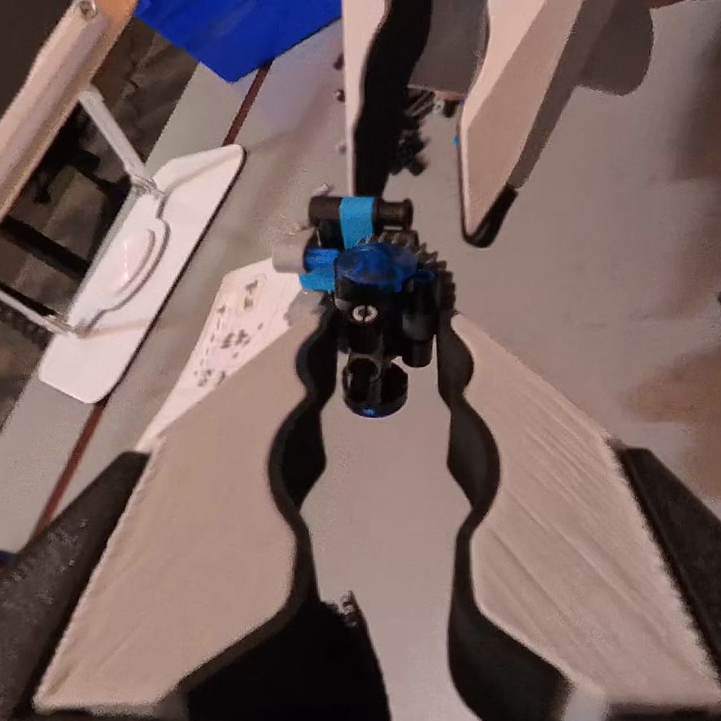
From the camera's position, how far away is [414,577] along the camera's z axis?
223 mm

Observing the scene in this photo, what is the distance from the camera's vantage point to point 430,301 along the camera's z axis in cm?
13.9

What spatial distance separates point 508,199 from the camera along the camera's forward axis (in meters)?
0.150

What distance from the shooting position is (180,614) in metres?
0.071

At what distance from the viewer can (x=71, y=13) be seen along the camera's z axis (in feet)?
1.317
